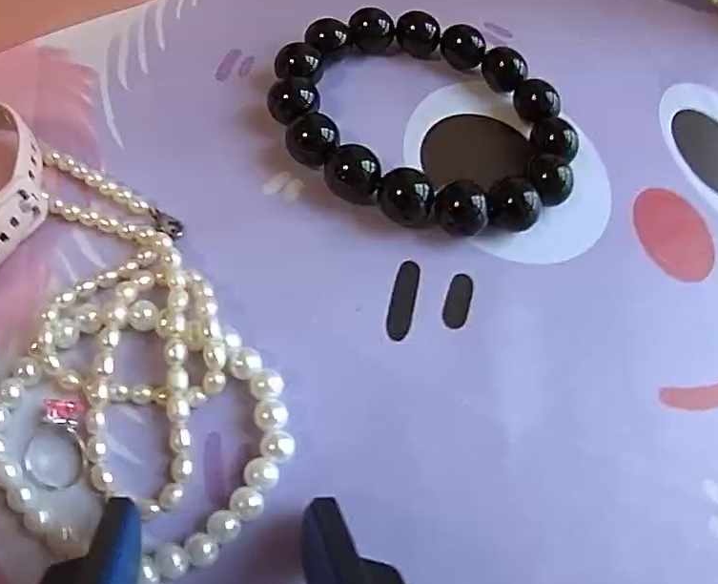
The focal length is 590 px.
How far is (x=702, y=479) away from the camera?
139 millimetres

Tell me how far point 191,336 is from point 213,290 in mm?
16

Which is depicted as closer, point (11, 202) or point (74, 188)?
point (11, 202)

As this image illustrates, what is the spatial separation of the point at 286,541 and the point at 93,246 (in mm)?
94

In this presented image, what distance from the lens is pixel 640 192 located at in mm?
175

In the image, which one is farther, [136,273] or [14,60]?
[14,60]

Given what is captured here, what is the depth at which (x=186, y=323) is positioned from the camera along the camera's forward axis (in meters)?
0.136

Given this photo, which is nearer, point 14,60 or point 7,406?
point 7,406

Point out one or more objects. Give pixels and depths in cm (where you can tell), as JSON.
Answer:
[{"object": "pearl necklace", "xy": [136, 390]}, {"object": "pink stone", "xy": [54, 453], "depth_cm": 12.5}]

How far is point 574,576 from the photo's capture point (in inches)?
4.95

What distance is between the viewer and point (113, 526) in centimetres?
9.7

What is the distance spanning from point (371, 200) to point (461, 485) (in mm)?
77

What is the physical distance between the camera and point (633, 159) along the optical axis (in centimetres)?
18.0

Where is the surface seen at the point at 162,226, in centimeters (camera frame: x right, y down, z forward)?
(-5.2, -1.8, 15.0)

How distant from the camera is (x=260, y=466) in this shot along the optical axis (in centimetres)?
12.3

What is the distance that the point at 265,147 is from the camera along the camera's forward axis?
0.167 metres

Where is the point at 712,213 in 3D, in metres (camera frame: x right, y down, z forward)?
(0.126, -0.030, 0.176)

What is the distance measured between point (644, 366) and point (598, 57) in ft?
0.395
